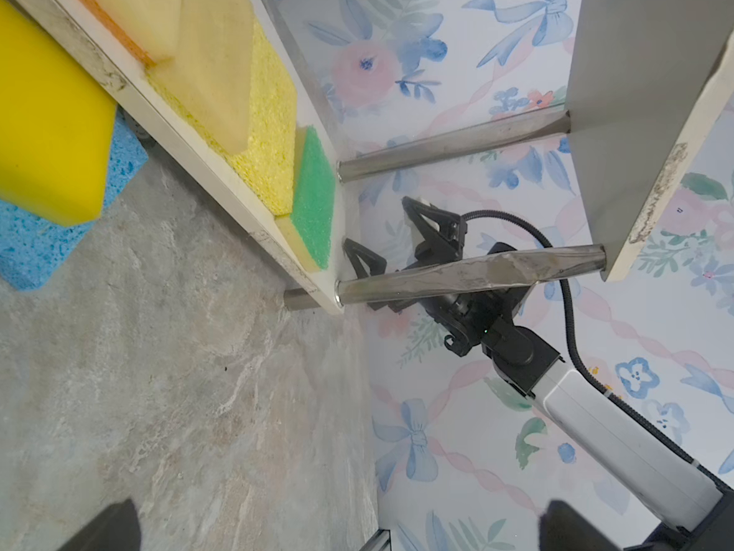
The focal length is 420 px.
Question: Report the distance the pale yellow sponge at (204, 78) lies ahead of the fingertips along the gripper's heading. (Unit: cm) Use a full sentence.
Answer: Along the tool axis, the pale yellow sponge at (204, 78) sits beyond the tool tip by 19.8 cm.

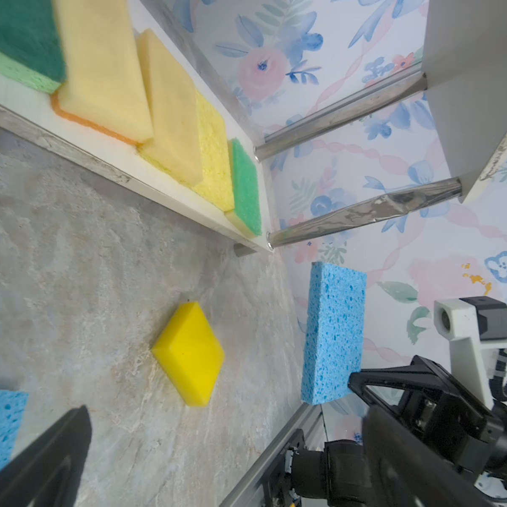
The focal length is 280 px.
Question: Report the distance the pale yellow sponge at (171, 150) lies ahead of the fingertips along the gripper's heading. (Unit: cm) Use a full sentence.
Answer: Along the tool axis, the pale yellow sponge at (171, 150) sits beyond the tool tip by 20.1 cm.

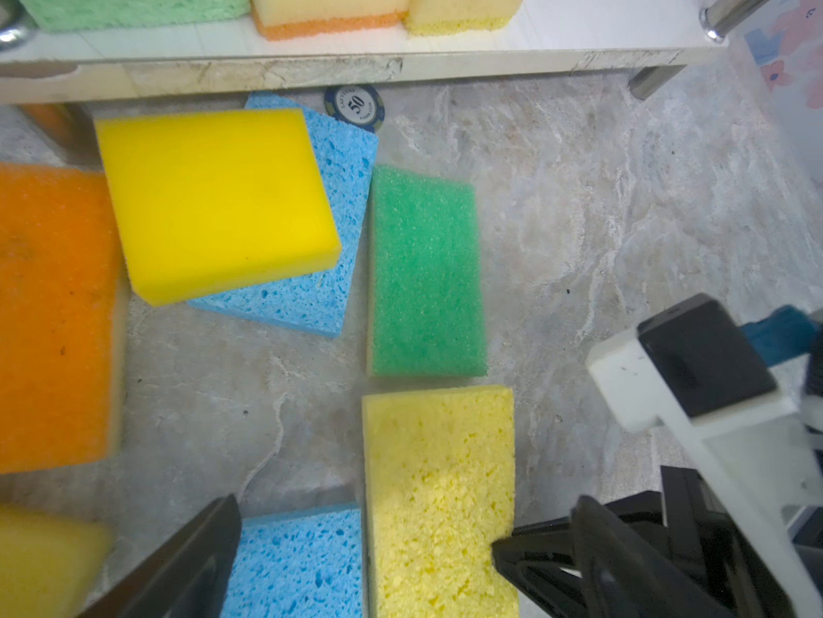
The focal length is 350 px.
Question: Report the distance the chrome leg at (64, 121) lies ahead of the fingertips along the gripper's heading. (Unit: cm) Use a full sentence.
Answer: Along the tool axis, the chrome leg at (64, 121) sits beyond the tool tip by 10.6 cm.

